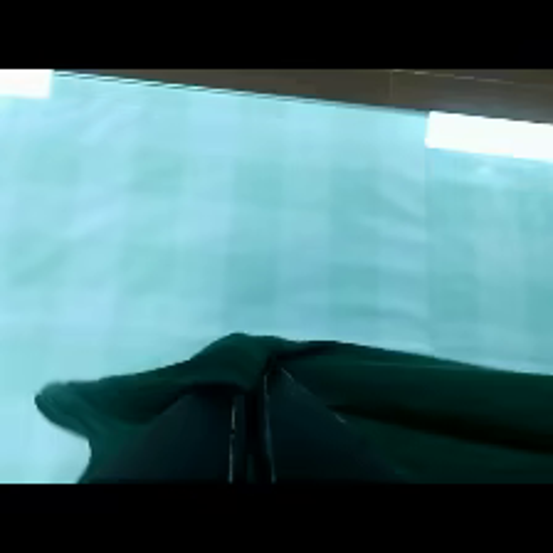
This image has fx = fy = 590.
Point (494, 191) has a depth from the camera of 45 centimetres.
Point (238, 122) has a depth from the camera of 45 centimetres.
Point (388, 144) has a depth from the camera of 46 centimetres.
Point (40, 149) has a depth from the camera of 44 centimetres.
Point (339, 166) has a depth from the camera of 45 centimetres.
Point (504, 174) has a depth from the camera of 46 centimetres.
